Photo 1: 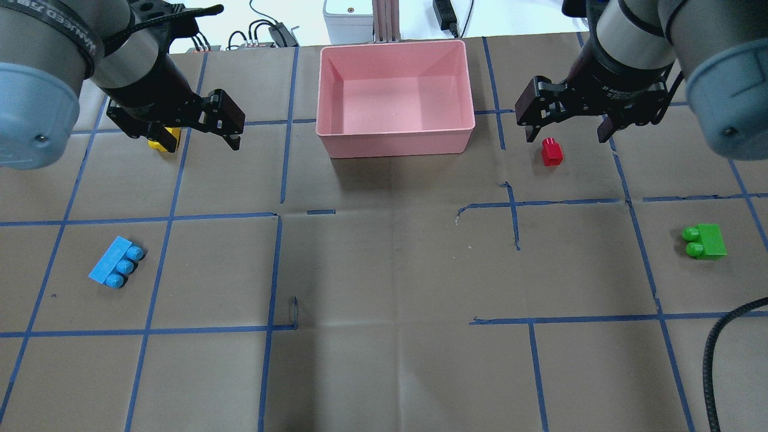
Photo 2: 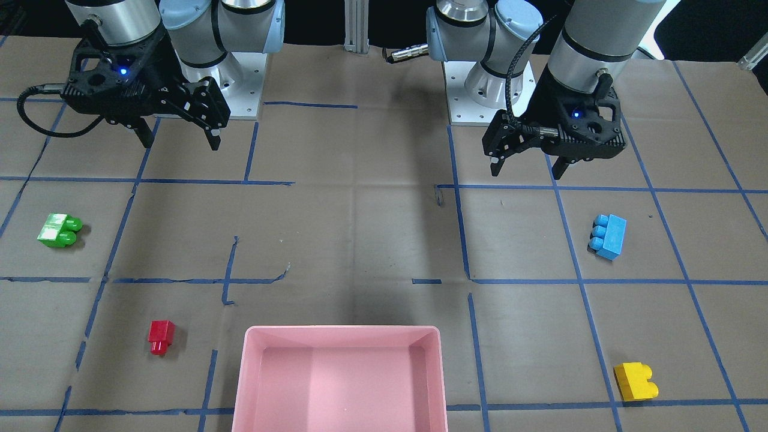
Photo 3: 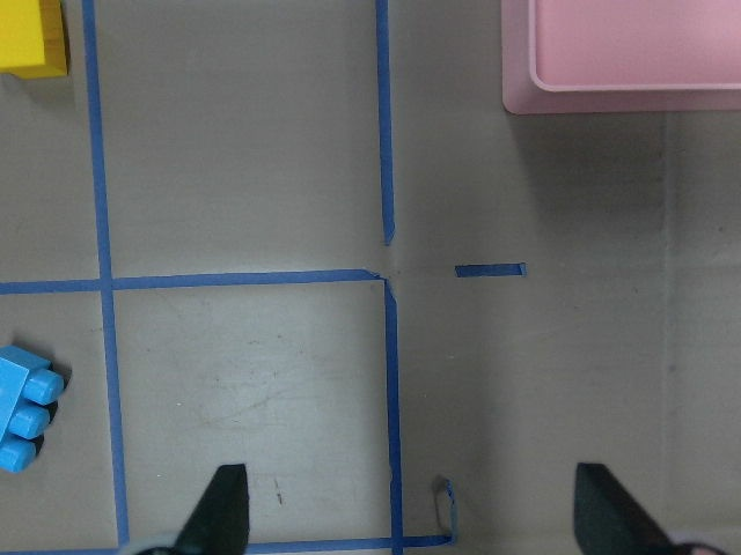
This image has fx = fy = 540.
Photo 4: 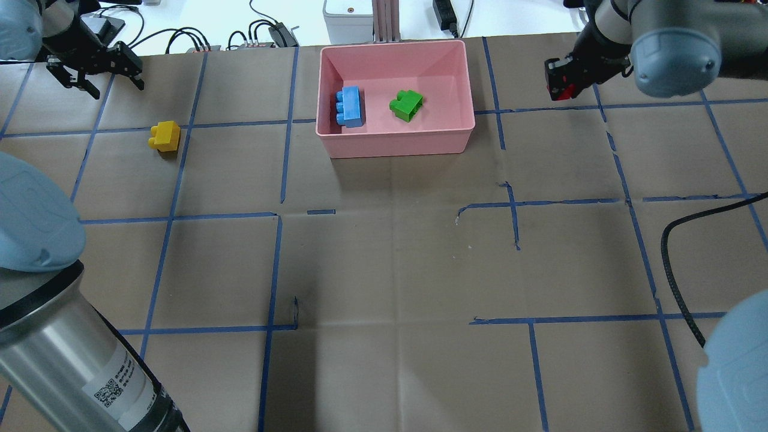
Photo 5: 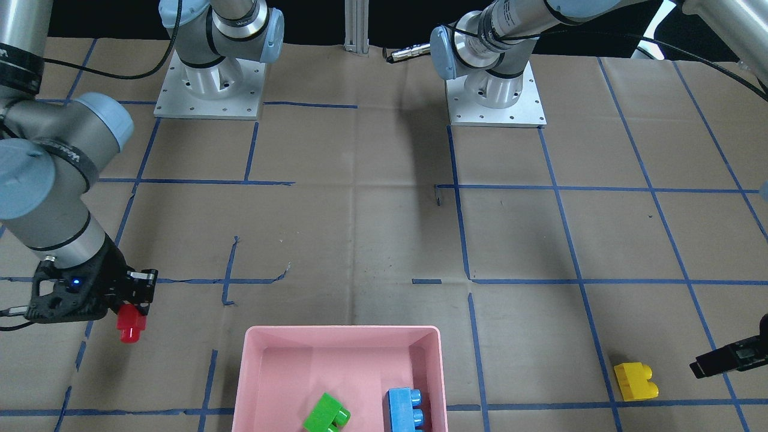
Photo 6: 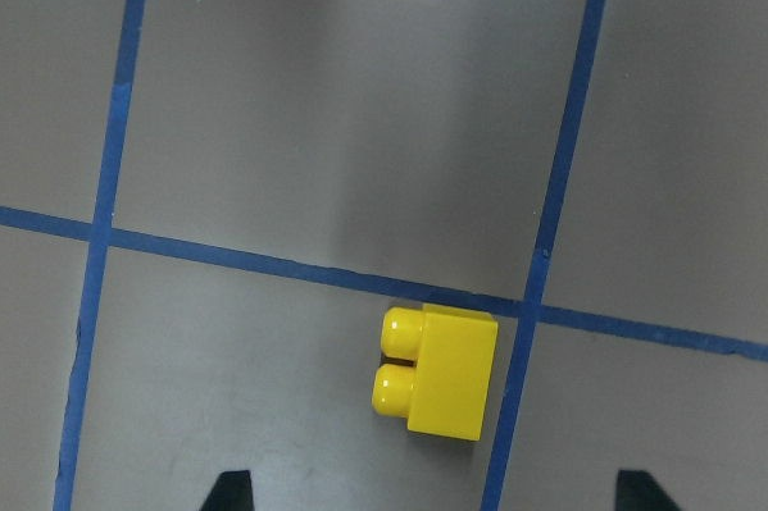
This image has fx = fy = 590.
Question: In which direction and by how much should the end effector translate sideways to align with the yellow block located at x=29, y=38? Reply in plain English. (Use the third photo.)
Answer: 27.7 cm left to line up with the yellow block located at x=29, y=38.

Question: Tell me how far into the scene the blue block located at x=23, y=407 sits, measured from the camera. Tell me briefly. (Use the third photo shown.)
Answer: Roughly 43.7 cm from the viewpoint.

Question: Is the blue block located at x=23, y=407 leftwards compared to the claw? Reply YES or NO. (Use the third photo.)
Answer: YES

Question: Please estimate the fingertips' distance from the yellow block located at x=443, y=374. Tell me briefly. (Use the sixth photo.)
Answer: Around 14.1 cm to the yellow block located at x=443, y=374.

